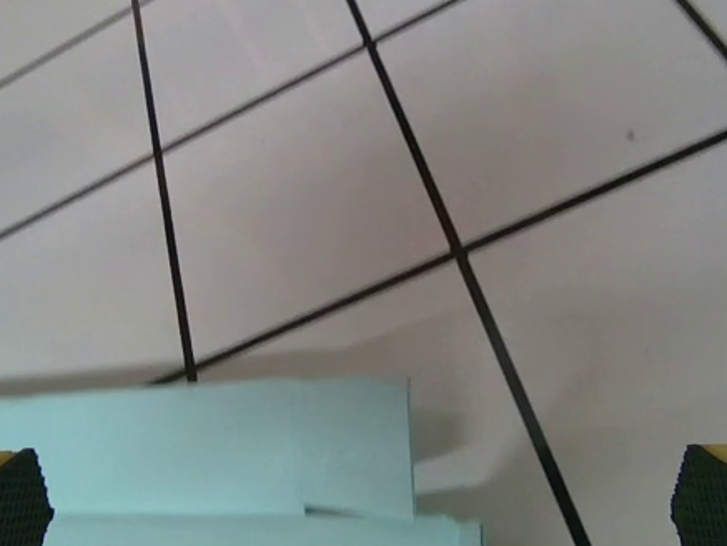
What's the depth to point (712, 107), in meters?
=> Close to 0.198 m.
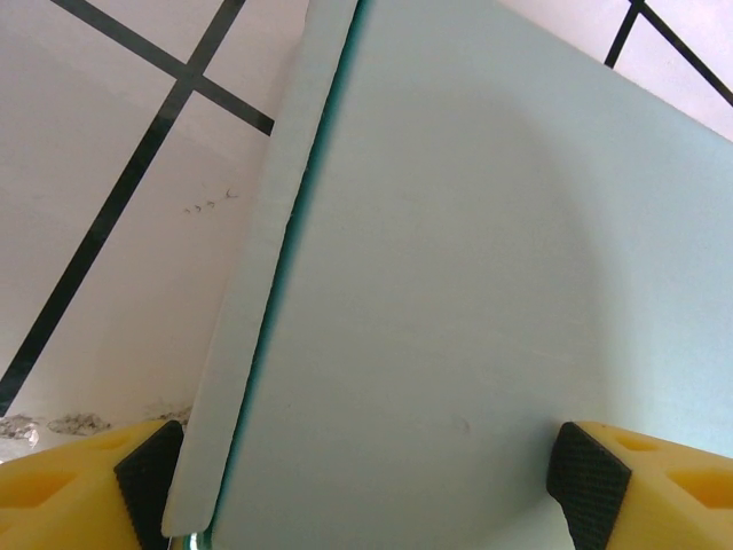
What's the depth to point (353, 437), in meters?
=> Close to 0.081 m.
